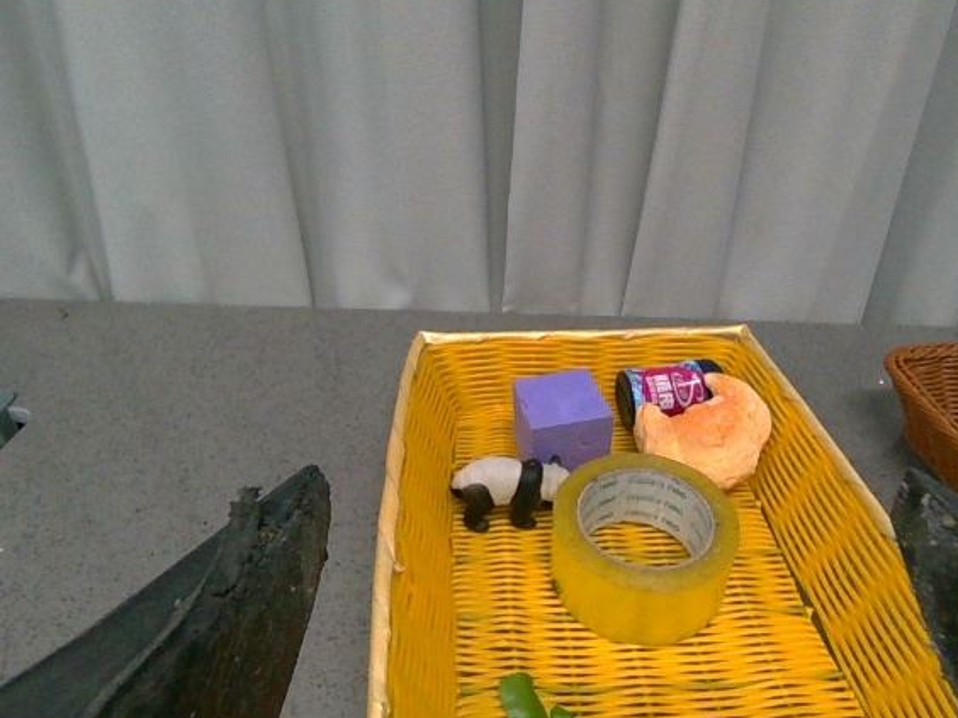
I'm curious how wide the tape is.
Just about 0.102 m.
Checking: how far is the tape from my camera right now?
That's 0.363 m.
Distance from the tape seen at [636, 603] to the yellow basket seen at [812, 654]?
I'd say 0.110 m.
